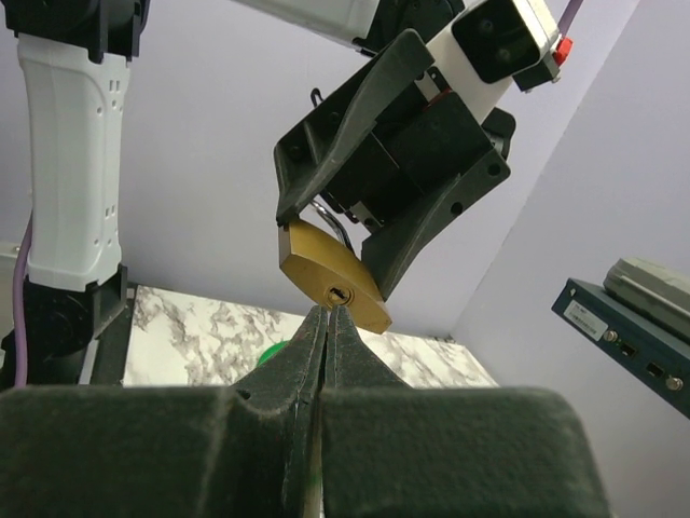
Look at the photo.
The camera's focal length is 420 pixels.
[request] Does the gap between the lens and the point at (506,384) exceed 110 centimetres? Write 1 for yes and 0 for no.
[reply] 0
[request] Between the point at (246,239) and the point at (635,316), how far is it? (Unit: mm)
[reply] It's about 575 millimetres.
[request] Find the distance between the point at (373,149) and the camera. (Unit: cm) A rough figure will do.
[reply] 25 centimetres.
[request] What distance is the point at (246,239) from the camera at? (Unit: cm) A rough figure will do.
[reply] 74 centimetres, roughly.
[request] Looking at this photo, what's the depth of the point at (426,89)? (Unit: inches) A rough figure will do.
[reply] 9 inches, roughly.
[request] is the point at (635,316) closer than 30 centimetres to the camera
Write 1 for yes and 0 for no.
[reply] 0
